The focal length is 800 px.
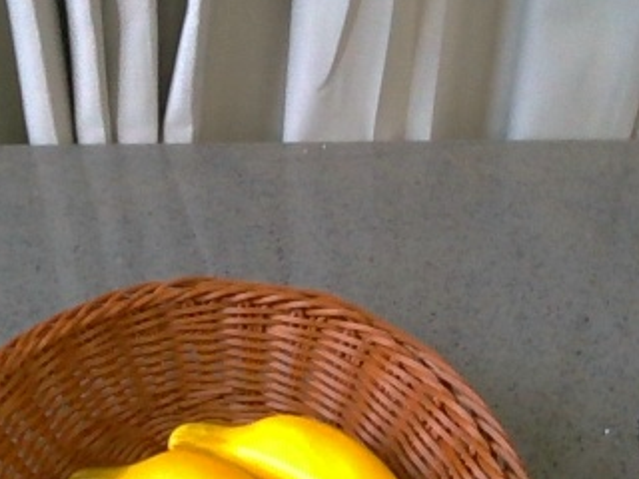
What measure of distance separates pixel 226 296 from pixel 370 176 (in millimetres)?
261

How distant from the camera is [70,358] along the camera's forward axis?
36.4 centimetres

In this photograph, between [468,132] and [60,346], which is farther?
[468,132]

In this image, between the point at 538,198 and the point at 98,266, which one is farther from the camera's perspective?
the point at 538,198

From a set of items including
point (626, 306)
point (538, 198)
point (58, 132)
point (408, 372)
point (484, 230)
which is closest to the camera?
point (408, 372)

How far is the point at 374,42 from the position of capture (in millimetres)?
602

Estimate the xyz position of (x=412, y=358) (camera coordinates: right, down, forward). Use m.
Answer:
(0.040, 0.052, 0.356)

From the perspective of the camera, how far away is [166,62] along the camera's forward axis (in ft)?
2.06

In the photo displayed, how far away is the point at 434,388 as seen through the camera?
1.131ft

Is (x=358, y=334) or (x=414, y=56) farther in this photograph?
(x=414, y=56)

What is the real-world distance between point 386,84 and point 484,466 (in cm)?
37.8

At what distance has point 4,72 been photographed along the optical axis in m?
0.64

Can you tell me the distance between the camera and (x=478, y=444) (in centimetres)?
32.1

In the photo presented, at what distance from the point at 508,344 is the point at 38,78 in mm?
409

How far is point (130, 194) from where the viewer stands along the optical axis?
1.937ft

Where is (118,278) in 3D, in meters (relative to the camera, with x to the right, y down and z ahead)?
(-0.129, 0.025, 0.504)

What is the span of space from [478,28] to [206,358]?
0.37m

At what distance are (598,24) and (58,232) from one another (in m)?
0.43

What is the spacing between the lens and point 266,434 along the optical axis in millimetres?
340

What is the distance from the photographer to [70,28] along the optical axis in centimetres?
59.7

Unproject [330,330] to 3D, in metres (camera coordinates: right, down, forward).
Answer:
(0.005, 0.043, 0.379)

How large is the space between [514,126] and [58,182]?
375 millimetres

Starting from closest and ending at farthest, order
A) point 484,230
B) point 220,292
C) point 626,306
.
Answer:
1. point 220,292
2. point 626,306
3. point 484,230
